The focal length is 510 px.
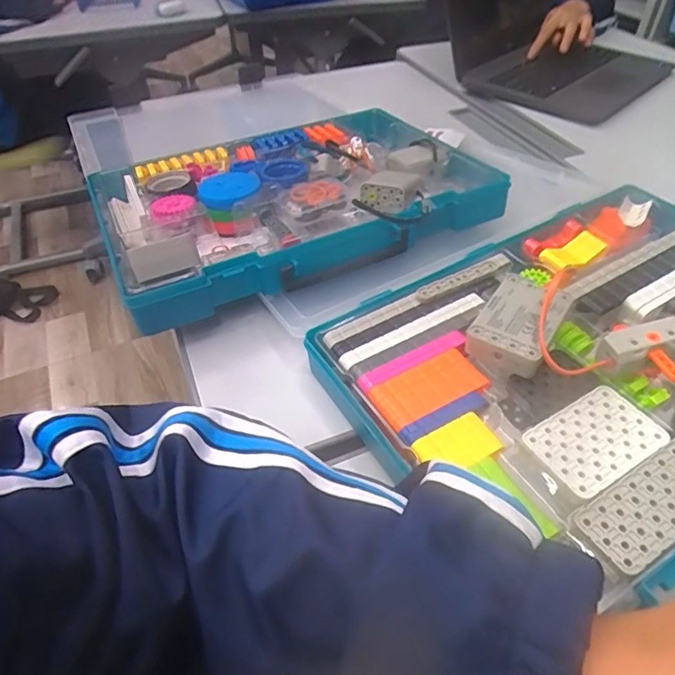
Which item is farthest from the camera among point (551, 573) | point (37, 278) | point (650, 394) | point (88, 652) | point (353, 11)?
point (37, 278)

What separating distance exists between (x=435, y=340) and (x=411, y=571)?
189 mm

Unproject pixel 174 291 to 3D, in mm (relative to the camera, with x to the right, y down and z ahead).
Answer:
(-122, -34, 386)

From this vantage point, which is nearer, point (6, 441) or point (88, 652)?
point (88, 652)

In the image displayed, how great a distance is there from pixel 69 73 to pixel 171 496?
1.25 meters

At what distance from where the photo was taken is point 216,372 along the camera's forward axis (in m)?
0.42

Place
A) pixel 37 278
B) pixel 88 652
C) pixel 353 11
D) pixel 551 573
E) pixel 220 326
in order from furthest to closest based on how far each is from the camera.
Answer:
pixel 37 278
pixel 353 11
pixel 220 326
pixel 88 652
pixel 551 573

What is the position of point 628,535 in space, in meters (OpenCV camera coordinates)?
(0.152, 0.104, 0.266)

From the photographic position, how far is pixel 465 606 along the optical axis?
0.20 metres

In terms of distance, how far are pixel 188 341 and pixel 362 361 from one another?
16.0cm

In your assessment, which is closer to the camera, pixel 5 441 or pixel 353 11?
pixel 5 441

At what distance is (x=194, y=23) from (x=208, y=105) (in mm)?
586

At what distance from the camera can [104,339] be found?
1318 mm

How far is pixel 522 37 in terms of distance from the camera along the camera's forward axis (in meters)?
0.91

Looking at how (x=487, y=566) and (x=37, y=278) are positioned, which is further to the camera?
(x=37, y=278)

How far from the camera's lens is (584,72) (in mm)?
797

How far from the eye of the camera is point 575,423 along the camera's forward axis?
1.037ft

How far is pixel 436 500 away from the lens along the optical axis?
0.23 meters

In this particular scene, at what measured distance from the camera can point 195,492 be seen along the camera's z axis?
25.9 centimetres

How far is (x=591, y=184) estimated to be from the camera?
553 mm

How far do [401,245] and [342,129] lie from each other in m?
0.23

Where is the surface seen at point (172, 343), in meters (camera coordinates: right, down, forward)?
(-0.416, 0.016, 1.298)

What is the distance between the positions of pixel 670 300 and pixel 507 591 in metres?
0.29
